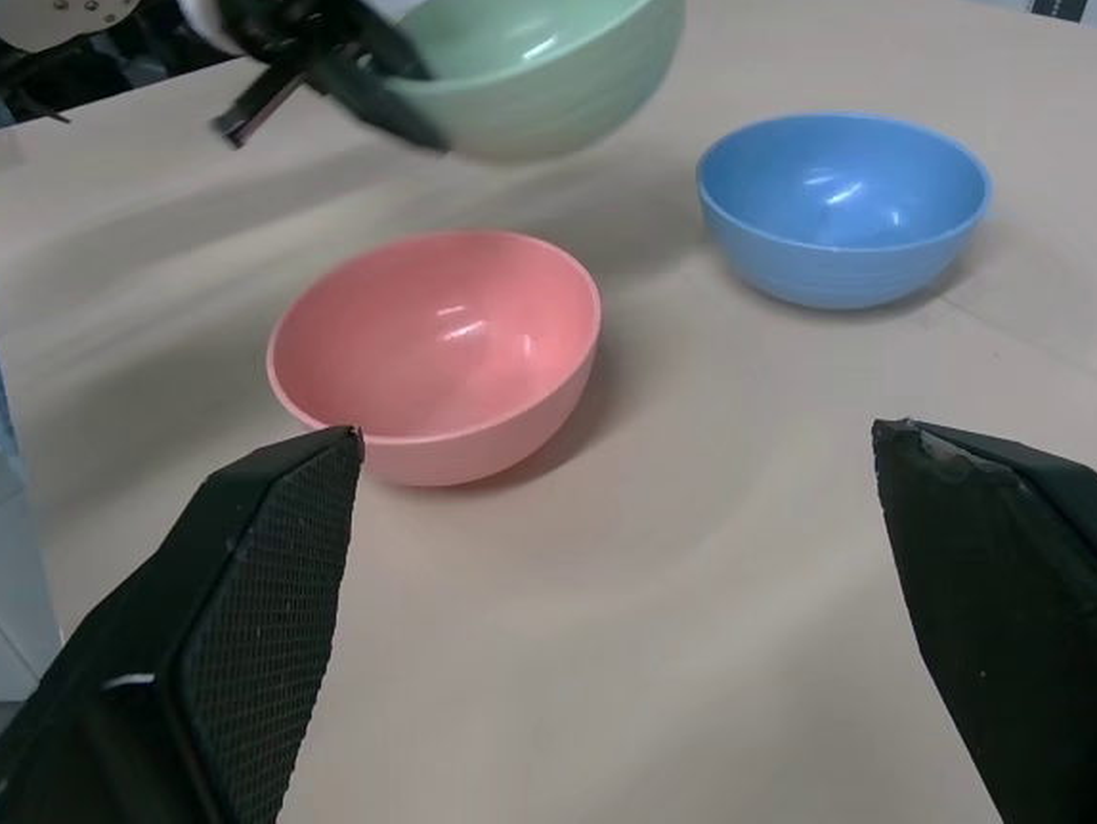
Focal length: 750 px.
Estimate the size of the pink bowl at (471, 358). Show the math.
True size ≈ 12.3 cm
Edge pixels: (268, 358), (591, 358)
Size in the image = 591 − 268 = 323 px
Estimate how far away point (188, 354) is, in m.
0.388
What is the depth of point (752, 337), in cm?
34.9
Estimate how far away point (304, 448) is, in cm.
8.6
